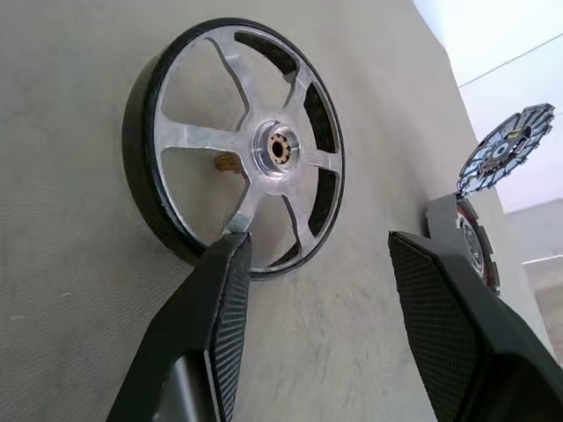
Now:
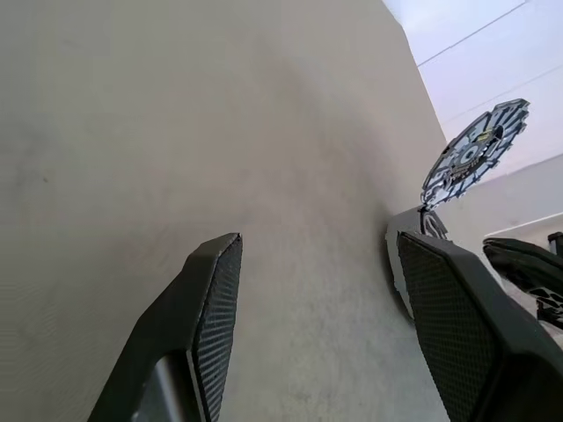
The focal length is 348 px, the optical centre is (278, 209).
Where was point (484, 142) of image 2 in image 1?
[514, 140]
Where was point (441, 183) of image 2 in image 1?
[475, 173]
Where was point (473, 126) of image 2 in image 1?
[505, 124]
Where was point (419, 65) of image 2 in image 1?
[460, 86]
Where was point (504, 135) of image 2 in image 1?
[532, 135]
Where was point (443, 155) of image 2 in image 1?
[479, 147]
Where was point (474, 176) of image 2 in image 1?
[504, 170]
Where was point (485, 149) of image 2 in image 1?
[514, 147]
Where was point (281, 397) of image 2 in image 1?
[351, 291]
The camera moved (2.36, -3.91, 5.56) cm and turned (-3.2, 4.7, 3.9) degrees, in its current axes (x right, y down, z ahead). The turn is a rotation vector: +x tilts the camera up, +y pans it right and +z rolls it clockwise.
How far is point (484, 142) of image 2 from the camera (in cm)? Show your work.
In image 1: (514, 140)
Lens distortion: small
With the camera's turn undone = (514, 140) rotated by (3.2, -4.7, -3.9) degrees = (472, 109)
Disparity in y = 109 − 142 = -33 px
Pixels from centre = 109 − 209 = -100 px
Depth = (focal length × move down − pixels from centre × move ahead) ÷ disparity = (348 × (-3.91) − (-100) × 5.56) ÷ (-33) = (-1360.68 − (-556)) ÷ (-33) = -804.68 ÷ (-33) = 24.4 cm
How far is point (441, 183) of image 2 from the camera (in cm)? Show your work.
In image 1: (475, 173)
Lens distortion: small
With the camera's turn undone = (475, 173) rotated by (3.2, -4.7, -3.9) degrees = (437, 143)
Disparity in y = 143 − 183 = -40 px
Pixels from centre = 143 − 209 = -66 px
Depth = (focal length × move down − pixels from centre × move ahead) ÷ disparity = (348 × (-3.91) − (-66) × 5.56) ÷ (-40) = (-1360.68 − (-366.96)) ÷ (-40) = -993.72 ÷ (-40) = 24.8 cm
